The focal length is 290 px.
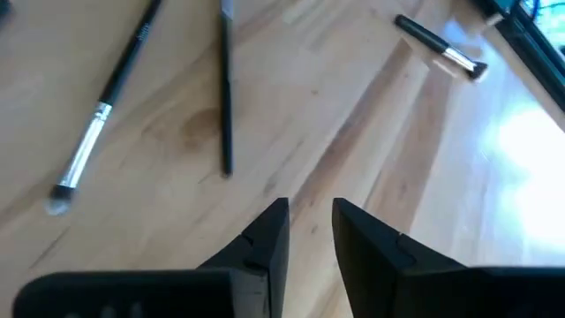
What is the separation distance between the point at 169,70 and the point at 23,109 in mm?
67

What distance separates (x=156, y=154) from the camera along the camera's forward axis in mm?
142

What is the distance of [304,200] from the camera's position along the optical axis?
0.176m

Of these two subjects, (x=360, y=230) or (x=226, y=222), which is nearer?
(x=360, y=230)

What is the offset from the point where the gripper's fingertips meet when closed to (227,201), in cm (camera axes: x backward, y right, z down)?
(-4.3, -4.3, 0.4)

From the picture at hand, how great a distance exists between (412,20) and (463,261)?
0.830 feet

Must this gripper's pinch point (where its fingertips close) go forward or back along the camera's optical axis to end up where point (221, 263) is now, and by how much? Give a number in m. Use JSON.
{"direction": "back", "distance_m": 0.049}

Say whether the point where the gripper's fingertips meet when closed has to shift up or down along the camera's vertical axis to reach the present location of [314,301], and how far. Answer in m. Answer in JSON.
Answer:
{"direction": "down", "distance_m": 0.060}

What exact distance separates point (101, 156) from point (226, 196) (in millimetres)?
61

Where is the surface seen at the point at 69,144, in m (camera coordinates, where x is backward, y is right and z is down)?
(-0.125, -0.097, -0.006)

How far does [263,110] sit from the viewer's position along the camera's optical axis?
0.182 m

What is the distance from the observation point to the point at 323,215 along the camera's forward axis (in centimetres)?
17.9

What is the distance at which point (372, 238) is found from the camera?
0.239 ft

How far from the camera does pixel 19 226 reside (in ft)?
0.359

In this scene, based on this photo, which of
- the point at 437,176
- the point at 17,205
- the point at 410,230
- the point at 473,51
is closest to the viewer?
the point at 17,205

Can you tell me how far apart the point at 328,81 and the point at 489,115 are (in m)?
0.239

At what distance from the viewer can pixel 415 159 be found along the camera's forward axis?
0.242 metres

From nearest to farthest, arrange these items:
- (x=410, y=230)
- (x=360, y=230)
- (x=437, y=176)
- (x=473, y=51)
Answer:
1. (x=360, y=230)
2. (x=410, y=230)
3. (x=437, y=176)
4. (x=473, y=51)

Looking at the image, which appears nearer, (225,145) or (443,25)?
(225,145)

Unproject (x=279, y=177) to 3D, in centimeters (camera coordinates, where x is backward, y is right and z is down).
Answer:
(-17.2, -0.5, 1.1)

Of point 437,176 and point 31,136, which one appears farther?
point 437,176

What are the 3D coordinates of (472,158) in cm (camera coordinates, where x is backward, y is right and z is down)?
(-28.8, 18.7, -0.1)

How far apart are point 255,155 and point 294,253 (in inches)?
2.37

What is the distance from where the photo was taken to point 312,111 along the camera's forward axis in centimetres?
20.2

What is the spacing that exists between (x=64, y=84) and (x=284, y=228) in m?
0.127

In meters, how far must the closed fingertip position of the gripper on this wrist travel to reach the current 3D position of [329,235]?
0.075

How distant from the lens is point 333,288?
167 millimetres
